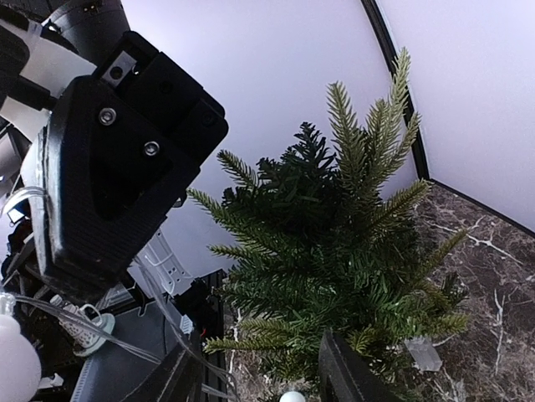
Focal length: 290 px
(1) Tell me the gap between the fingertips and the tree.
Solution: 4.9 in
